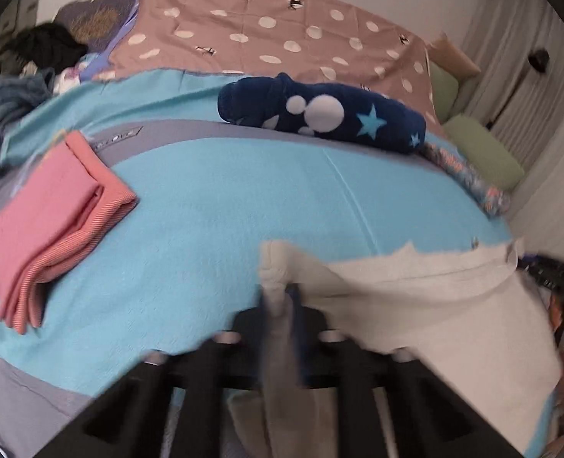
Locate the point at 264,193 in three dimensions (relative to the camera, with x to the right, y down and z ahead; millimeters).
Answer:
(-15, -29, 196)

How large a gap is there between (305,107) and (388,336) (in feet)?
1.02

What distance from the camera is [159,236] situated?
0.16 m

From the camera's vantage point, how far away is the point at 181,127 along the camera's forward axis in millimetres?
291

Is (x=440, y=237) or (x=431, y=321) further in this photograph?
(x=440, y=237)

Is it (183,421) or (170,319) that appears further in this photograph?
(170,319)

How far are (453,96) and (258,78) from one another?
151.9 cm

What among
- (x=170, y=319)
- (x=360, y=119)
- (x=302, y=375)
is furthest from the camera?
(x=360, y=119)

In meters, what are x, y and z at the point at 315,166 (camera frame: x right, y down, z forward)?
(0.034, -0.065, 0.237)

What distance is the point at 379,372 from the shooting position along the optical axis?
64 mm

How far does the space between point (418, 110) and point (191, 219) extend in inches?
44.36

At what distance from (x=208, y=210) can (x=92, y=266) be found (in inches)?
4.32

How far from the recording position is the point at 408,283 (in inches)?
6.24

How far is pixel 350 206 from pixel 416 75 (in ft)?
3.98

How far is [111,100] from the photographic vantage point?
0.37 meters

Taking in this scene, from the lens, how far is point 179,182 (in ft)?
0.64

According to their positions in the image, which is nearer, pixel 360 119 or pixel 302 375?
pixel 302 375

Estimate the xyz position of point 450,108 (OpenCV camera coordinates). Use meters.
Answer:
(1.080, -0.779, 1.086)

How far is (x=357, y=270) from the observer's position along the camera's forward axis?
0.518 ft

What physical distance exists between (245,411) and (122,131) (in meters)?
0.39

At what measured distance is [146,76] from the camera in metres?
0.41

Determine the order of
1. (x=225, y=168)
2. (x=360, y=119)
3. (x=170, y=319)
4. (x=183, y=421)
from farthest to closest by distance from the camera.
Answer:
1. (x=360, y=119)
2. (x=225, y=168)
3. (x=170, y=319)
4. (x=183, y=421)

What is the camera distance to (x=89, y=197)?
163 mm
